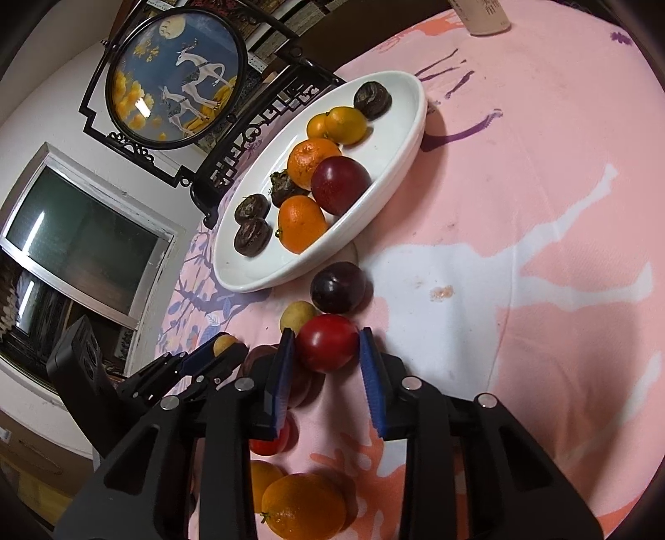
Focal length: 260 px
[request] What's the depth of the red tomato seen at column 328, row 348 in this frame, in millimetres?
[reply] I'd say 113 mm.
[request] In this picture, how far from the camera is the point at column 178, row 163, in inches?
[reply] 47.2 in.
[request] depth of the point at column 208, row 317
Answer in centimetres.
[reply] Roughly 28.9 cm from the viewpoint.
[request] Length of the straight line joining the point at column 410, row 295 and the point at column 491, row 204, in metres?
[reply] 0.063 m or so.
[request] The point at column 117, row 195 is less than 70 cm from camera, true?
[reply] no
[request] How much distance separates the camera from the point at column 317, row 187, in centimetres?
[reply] It's about 15.3 cm away.
